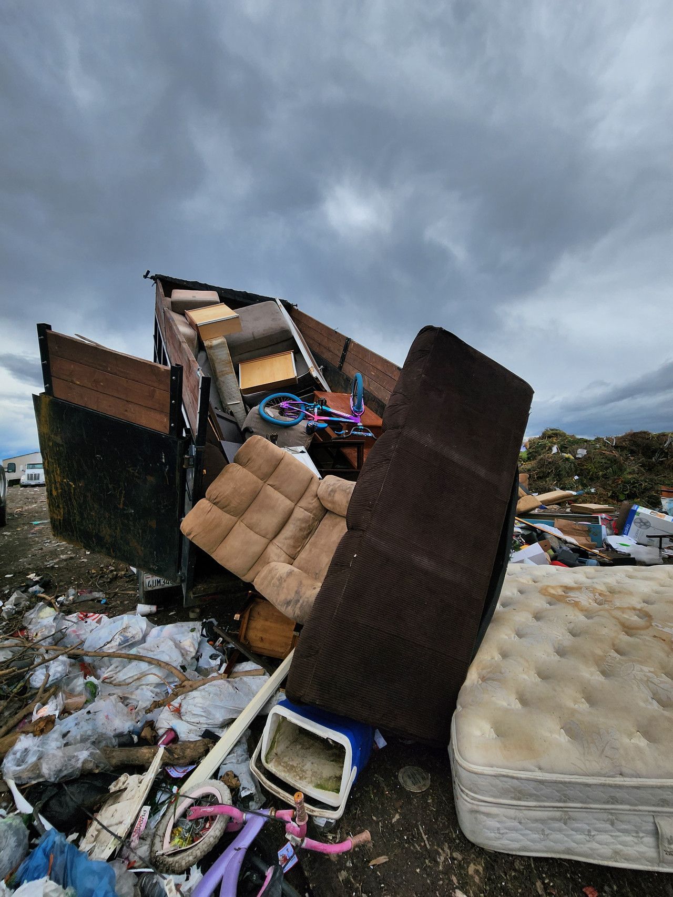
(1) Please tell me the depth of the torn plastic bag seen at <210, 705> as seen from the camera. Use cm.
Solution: 205.8
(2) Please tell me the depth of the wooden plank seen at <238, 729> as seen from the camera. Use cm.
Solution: 188.3
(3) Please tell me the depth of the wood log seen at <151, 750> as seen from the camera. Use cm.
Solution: 182.0
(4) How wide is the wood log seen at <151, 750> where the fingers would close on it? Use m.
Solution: 0.086
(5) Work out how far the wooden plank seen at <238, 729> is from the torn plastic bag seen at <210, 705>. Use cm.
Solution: 24.1
